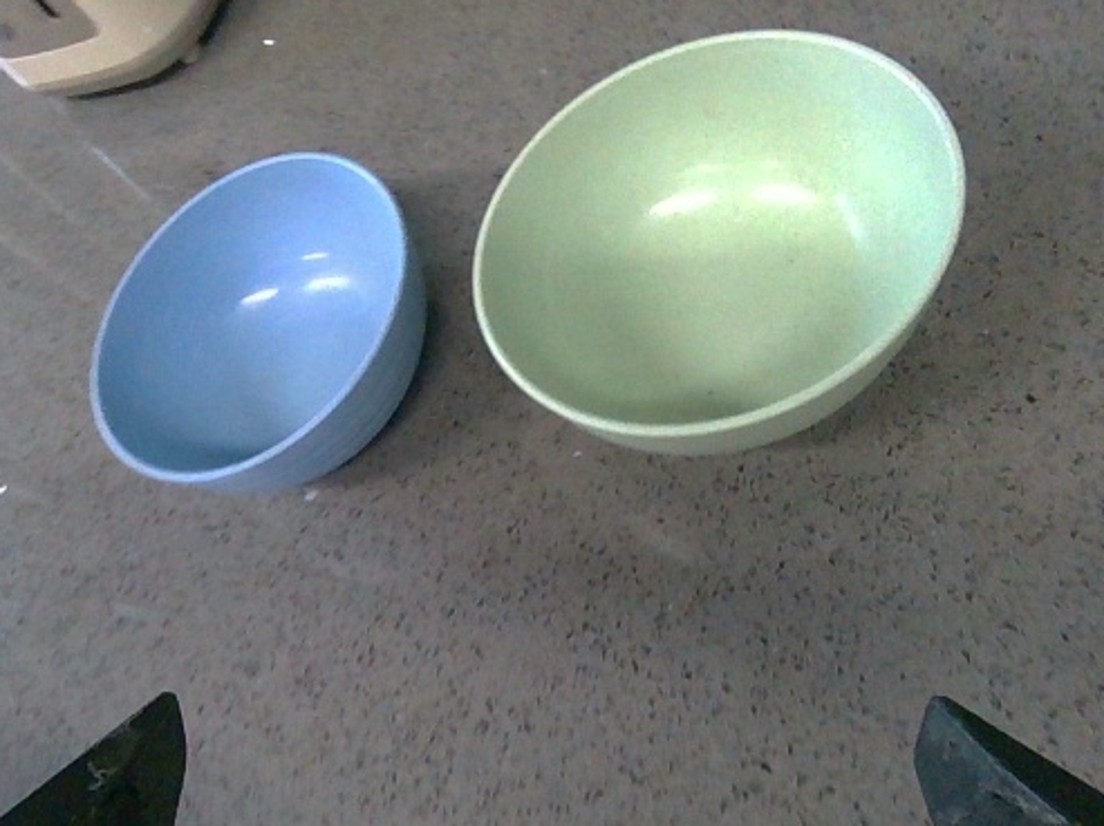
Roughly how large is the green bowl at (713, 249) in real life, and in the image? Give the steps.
Physical span ≈ 12.2 cm
Opposite edges: (602, 434), (832, 37)
Span in the image = √((832 - 602)² + (434 - 37)²) = 459 px
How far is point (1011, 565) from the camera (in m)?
0.226
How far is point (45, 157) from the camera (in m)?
0.502
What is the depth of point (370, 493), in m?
0.322
